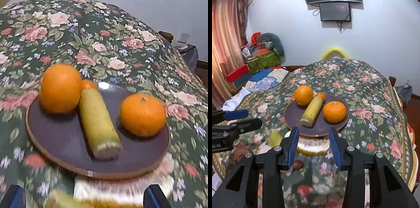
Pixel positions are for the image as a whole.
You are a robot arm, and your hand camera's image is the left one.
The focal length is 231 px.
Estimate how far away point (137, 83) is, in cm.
40.6
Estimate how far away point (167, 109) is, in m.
0.367
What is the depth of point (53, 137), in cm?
27.5
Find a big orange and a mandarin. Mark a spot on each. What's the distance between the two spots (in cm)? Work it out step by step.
Big orange: pixel (60, 88), depth ≈ 28.0 cm
Mandarin: pixel (142, 114), depth ≈ 28.2 cm
Offset in the image plane ≈ 10.7 cm
Depth offset = 28.2 - 28.0 = 0.2 cm
Distance = √(offset in the image plane² + depth offset²) = √(10.7² + 0.2²) = 10.7 cm
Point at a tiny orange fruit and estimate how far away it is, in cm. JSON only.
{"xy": [88, 84], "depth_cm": 33.1}
